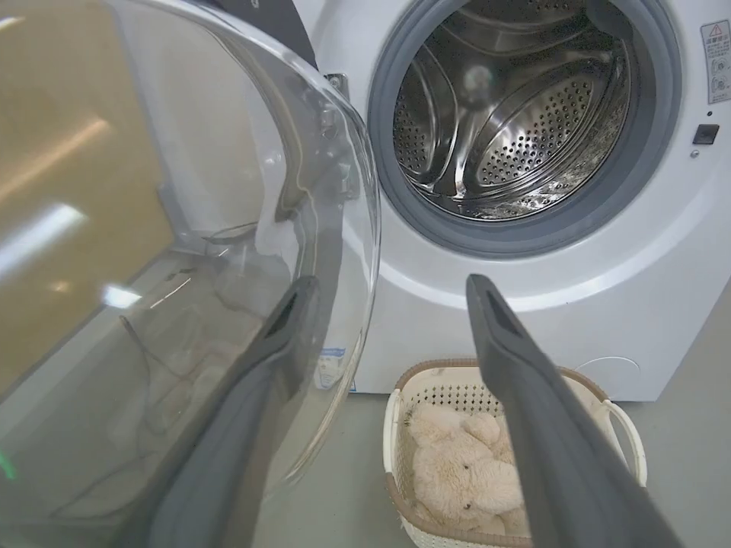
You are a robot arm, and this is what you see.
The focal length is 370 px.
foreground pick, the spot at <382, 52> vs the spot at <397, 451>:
The spot at <382, 52>
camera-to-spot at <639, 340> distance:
526 mm
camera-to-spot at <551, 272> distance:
497 mm
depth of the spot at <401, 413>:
529 mm
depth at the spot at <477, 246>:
496 mm
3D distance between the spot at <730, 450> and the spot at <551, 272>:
460 mm
